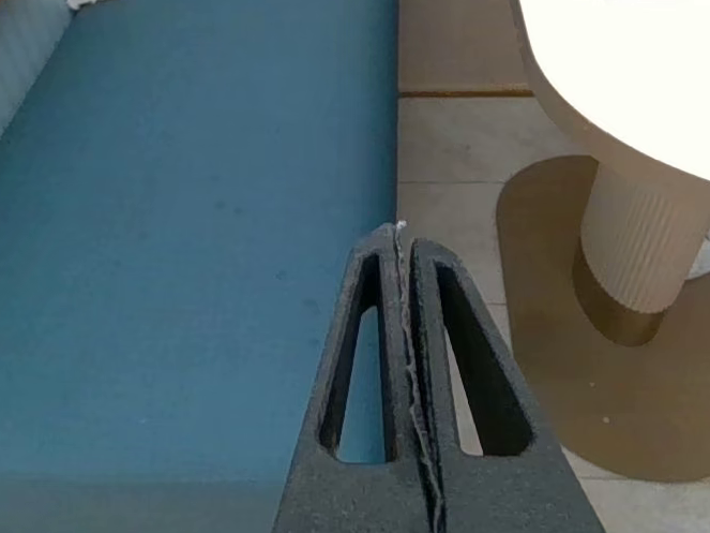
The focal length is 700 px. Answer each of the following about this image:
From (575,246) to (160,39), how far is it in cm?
80.0

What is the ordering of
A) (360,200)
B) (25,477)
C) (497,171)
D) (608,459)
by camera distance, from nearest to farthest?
(25,477) → (360,200) → (608,459) → (497,171)

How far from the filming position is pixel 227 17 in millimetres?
1043

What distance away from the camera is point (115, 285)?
688 millimetres

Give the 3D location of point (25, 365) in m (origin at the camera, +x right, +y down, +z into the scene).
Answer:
(-0.304, 0.091, 0.625)

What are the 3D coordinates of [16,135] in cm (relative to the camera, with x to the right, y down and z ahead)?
(-43.3, -16.7, 87.1)

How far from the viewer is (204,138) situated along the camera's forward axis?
2.774 ft

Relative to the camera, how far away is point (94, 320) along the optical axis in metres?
0.66

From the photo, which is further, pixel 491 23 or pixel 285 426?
pixel 491 23

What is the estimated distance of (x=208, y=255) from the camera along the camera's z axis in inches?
28.00

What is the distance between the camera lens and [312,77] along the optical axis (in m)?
0.92

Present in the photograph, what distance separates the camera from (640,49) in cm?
42.4

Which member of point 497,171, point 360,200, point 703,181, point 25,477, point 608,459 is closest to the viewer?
point 703,181

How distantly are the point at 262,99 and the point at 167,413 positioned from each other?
46.2 cm

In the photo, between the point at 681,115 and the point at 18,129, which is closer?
the point at 681,115

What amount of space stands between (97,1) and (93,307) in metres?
0.66

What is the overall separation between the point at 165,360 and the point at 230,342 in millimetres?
61

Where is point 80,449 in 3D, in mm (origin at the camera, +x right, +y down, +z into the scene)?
(-229, 152, 565)

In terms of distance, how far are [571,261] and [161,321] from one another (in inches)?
33.14

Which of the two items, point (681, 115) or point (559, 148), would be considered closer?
point (681, 115)

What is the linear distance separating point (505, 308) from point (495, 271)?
0.279 feet

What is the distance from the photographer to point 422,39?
5.163 ft

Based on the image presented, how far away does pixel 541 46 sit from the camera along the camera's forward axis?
0.43 metres
